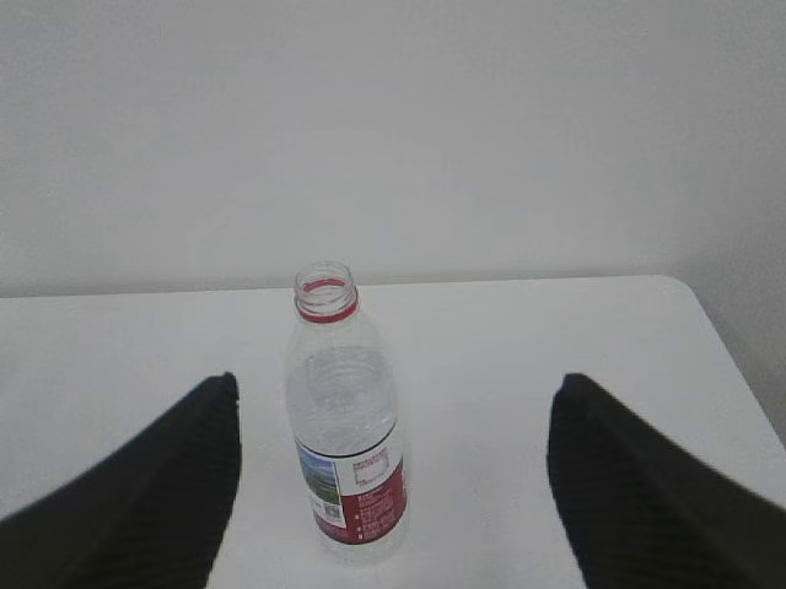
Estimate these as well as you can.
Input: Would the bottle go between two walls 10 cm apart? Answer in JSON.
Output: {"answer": true}
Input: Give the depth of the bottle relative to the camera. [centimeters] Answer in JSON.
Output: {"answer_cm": 31.7}
